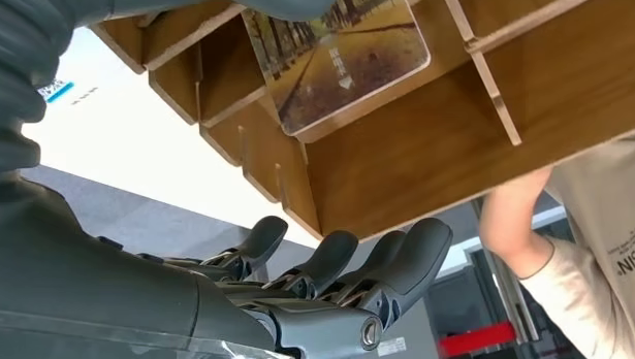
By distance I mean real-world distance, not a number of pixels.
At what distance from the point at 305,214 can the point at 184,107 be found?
0.08m

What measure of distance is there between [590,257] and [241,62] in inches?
27.95

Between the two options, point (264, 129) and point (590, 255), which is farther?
point (590, 255)

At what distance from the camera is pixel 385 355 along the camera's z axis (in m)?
0.98

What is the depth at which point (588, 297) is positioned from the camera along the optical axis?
2.119 feet

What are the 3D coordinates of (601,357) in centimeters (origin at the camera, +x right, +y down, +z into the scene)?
(43.2, 27.1, 64.4)

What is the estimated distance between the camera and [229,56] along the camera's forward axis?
0.568 feet

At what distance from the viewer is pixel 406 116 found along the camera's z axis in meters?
0.21

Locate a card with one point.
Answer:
(340, 46)

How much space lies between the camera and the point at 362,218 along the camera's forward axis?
0.21 m

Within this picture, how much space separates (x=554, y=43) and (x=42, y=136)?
32.7cm

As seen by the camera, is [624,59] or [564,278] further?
[564,278]

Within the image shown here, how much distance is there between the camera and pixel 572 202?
73.2 centimetres

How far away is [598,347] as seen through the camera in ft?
2.10

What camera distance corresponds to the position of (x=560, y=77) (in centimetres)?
17.5

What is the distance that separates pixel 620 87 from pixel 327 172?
0.13 metres

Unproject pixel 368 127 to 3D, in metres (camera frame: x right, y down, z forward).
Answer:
(0.025, -0.026, 0.222)
